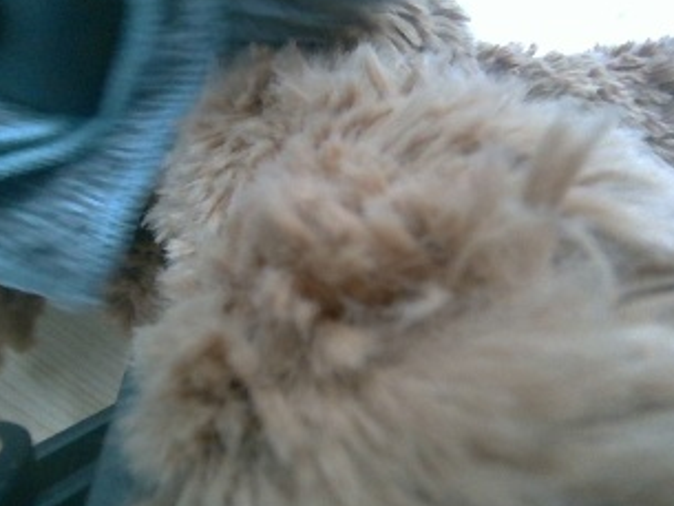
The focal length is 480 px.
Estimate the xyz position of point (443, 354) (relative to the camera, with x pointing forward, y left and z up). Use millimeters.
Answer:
(55, -12, -12)

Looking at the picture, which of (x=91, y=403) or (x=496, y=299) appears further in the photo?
(x=91, y=403)

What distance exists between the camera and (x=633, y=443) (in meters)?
0.050

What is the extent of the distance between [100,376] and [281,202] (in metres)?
0.122

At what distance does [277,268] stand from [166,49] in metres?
0.055

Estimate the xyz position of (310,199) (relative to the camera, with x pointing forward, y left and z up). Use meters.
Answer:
(0.066, 0.004, 0.007)

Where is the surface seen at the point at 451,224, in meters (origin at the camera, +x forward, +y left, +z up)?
(0.062, -0.014, 0.004)

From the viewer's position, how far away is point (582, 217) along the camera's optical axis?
0.062 meters

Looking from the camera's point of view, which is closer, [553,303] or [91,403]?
[553,303]

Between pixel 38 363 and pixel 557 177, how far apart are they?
0.547 ft

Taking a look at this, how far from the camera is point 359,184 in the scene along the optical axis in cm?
6.7

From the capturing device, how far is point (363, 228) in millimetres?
62

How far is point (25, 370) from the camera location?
155 millimetres

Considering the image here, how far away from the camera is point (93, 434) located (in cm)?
7.6

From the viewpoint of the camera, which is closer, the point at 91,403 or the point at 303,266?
the point at 303,266

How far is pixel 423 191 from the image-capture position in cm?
6.4

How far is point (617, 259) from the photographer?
6.0 centimetres

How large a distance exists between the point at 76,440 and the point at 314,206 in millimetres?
54

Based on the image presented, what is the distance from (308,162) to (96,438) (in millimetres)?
56

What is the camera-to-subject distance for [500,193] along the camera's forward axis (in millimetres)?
64
